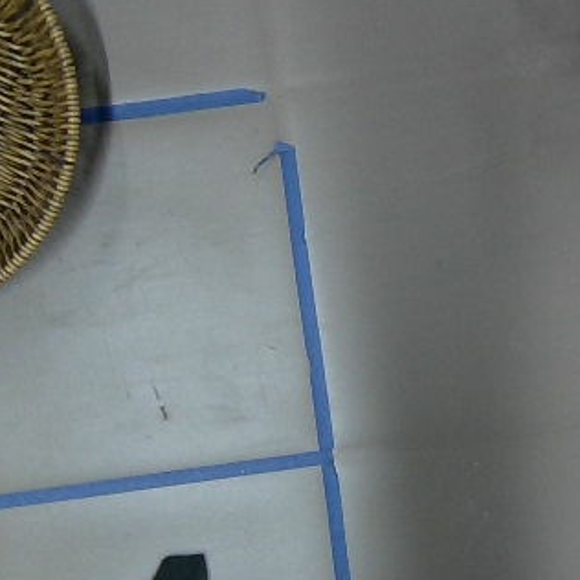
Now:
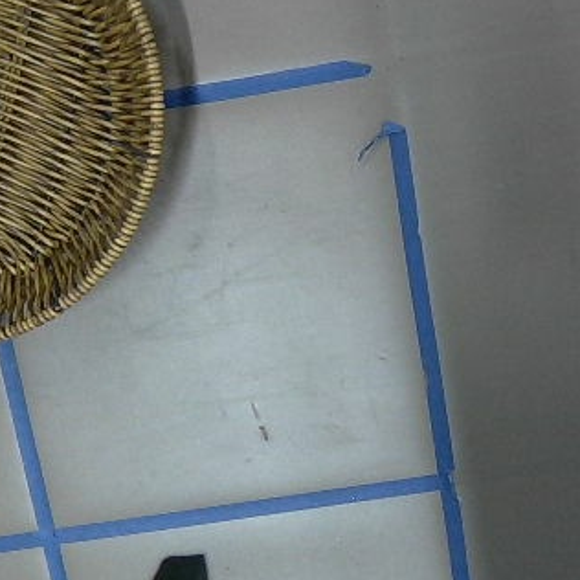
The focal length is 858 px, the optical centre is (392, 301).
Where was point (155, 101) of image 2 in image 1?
[72, 116]
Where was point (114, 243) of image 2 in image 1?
[32, 237]
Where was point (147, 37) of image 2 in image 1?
[67, 61]
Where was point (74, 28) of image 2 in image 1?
[3, 51]
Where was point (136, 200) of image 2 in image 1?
[52, 201]
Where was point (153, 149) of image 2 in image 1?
[68, 157]
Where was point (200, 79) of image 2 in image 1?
[115, 100]
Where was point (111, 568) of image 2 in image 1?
[20, 535]
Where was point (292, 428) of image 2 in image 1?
[190, 409]
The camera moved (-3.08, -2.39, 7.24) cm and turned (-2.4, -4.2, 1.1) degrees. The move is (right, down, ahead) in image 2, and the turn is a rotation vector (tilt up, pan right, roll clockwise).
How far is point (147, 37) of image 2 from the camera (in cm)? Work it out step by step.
Match in image 1: (67, 61)
Lens distortion: small
With the camera's turn undone = (67, 61) rotated by (2.4, 4.2, -1.1) degrees = (129, 34)
Shift in x = 129 − 147 = -18 px
Pixels from centre = 129 − 392 = -263 px
Depth = (focal length × move right − pixels from centre × move ahead) ÷ shift = (858 × (-3.08) − (-263) × 7.24) ÷ (-18) = (-2642.64 − (-1904.12)) ÷ (-18) = -738.52 ÷ (-18) = 41.0 cm
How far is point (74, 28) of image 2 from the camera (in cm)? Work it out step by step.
Match in image 1: (3, 51)
Lens distortion: small
With the camera's turn undone = (3, 51) rotated by (2.4, 4.2, -1.1) degrees = (67, 27)
Shift in x = 67 − 74 = -7 px, too small to triangulate
Depth by eye ≈ 43.3 cm
